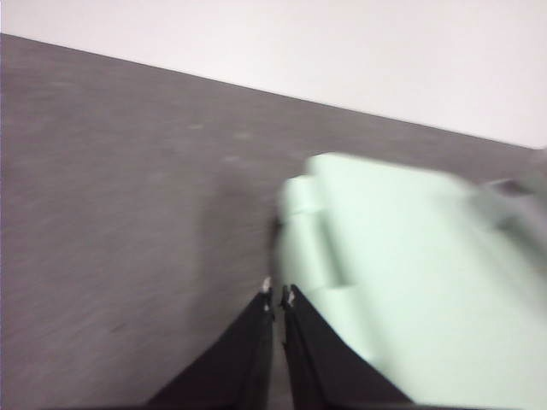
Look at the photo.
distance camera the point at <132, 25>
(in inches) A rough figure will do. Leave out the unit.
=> 24
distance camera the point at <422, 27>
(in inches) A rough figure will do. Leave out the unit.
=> 26
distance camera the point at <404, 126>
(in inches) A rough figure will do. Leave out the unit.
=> 29
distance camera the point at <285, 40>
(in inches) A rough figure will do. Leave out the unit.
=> 26
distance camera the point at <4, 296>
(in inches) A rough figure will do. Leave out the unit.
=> 10
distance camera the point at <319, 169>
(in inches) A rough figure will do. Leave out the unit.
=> 13
